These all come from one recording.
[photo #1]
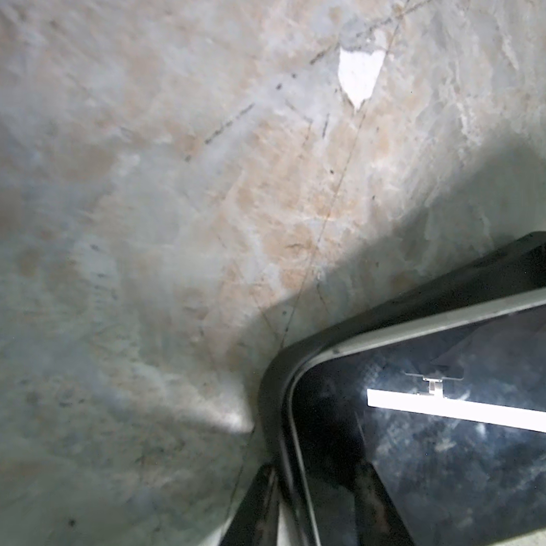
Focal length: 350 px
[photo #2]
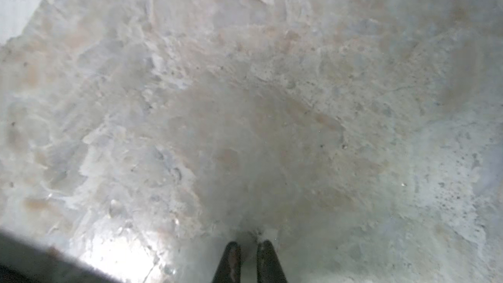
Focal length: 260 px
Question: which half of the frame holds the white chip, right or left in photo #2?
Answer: left

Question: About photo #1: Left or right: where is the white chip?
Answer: right

